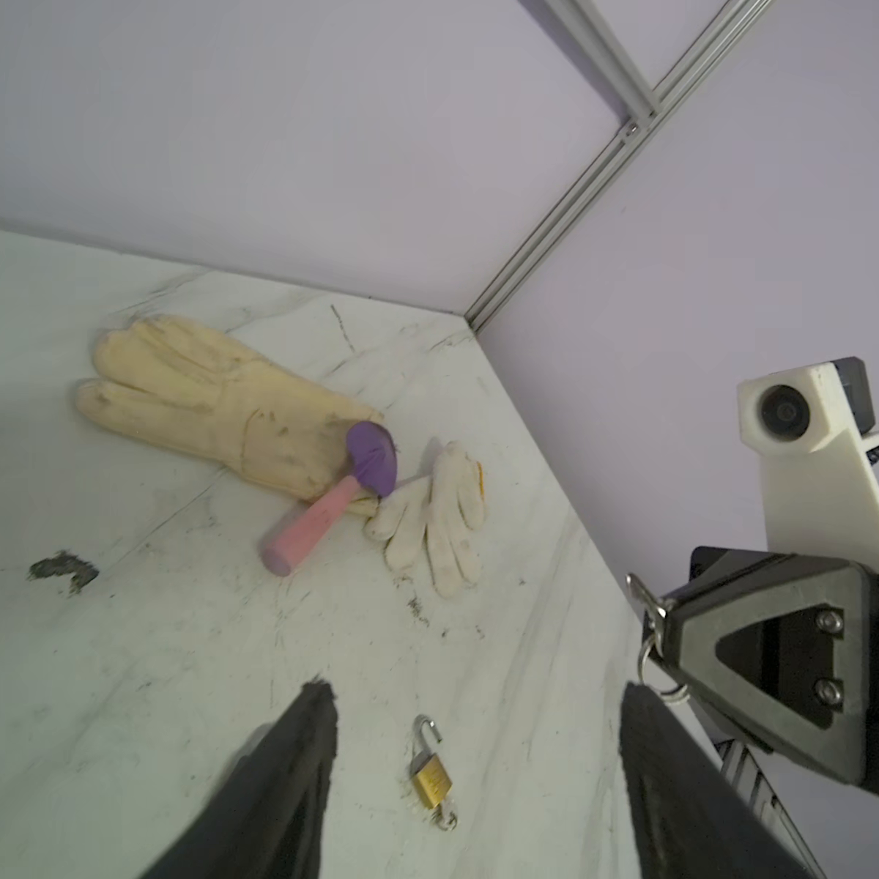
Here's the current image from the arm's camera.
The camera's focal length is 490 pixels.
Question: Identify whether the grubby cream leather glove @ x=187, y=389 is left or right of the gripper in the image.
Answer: Left

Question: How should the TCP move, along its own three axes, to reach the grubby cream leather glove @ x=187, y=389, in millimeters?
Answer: Left by 238mm, then down by 64mm, then forward by 318mm

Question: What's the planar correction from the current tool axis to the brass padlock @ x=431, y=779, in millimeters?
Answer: Left by 36mm, then down by 287mm

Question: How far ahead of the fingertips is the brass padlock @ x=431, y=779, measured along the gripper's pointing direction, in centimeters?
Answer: ~15.7cm

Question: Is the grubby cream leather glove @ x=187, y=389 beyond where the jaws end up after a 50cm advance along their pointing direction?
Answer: No

